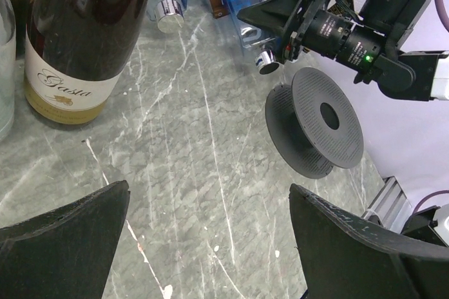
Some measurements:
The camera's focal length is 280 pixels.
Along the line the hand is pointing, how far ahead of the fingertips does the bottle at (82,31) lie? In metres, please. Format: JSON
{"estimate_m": 0.096}
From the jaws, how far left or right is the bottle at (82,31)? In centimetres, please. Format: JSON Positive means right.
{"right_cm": -8.5}
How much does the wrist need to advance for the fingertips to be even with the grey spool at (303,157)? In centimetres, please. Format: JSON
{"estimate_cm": 24.4}
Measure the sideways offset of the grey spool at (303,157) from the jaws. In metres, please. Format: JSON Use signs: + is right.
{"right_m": 0.158}
